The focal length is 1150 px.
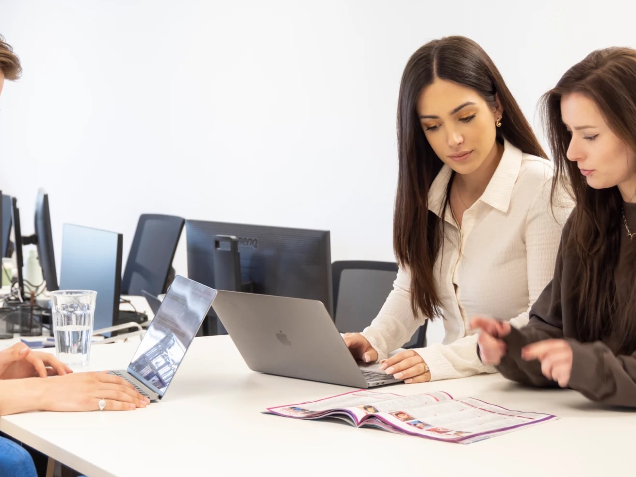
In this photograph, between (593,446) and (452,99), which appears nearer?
(593,446)

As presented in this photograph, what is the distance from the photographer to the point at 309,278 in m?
2.75

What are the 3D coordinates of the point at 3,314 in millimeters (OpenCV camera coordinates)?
(-941, 228, 3381)

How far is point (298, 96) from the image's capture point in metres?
6.61

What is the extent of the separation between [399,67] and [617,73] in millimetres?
3818

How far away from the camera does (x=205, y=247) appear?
3.02 metres

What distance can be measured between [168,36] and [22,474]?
629 centimetres

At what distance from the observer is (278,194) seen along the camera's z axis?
675 centimetres

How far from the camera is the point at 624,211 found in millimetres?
2240

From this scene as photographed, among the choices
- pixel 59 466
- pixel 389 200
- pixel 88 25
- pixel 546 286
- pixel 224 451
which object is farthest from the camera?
pixel 88 25

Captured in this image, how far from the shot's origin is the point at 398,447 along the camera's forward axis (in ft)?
6.14

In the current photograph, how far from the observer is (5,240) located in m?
4.10

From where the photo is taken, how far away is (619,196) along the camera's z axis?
2257mm

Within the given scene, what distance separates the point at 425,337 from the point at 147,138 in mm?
4500

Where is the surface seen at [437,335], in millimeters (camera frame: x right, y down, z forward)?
(595, 483, 5843)

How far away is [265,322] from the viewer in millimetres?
2344

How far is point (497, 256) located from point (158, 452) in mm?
1108

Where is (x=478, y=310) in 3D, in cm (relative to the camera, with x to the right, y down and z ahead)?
(37, 17, 271)

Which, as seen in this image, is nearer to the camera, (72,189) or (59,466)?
(59,466)

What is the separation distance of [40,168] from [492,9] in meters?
4.97

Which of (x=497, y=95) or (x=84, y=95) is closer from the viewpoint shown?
(x=497, y=95)

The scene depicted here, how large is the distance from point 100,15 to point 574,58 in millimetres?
4349

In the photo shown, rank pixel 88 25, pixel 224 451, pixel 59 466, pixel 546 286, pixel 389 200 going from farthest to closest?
1. pixel 88 25
2. pixel 389 200
3. pixel 59 466
4. pixel 546 286
5. pixel 224 451
